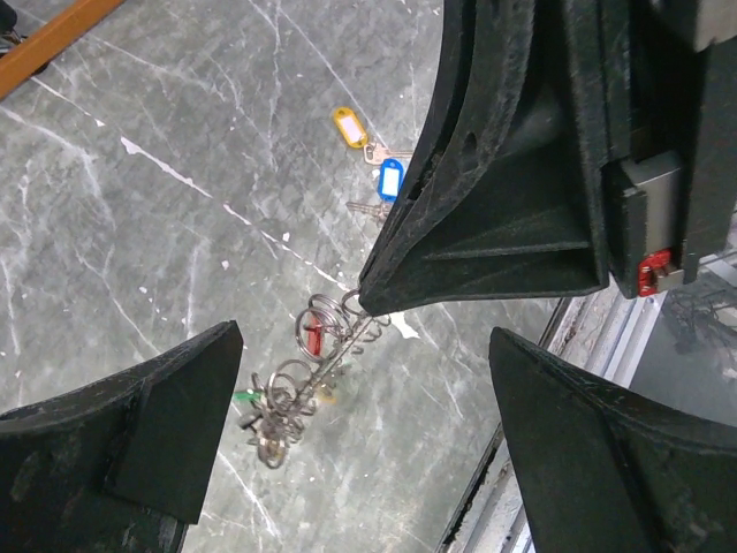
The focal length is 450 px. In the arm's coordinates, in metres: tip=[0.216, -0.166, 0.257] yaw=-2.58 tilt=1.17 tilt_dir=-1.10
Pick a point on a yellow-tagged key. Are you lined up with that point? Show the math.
Yellow-tagged key: pixel (349, 126)
Going straight down, the gripper lands at: (317, 384)
Gap right in the picture ≈ 0.023 m
Gap up in the picture ≈ 0.255 m
Picture right, in the arm's axes = (cos(yaw), sin(yaw)) = (cos(-2.58), sin(-2.58)) = (-0.846, -0.533)
Picture up, in the arm's axes = (-sin(yaw), cos(yaw)) = (0.533, -0.846)
Move = gap right · picture right + gap up · picture up = 0.023 · (-0.846, -0.533) + 0.255 · (0.533, -0.846) = (0.116, -0.228) m
Goal = tip + move = (0.216, -0.166) + (0.116, -0.228) = (0.332, -0.394) m
Length of the move = √(0.116² + (-0.228)²) = 0.256 m
Lined up (within 0.02 m)? 0.256 ≥ 0.02, so no
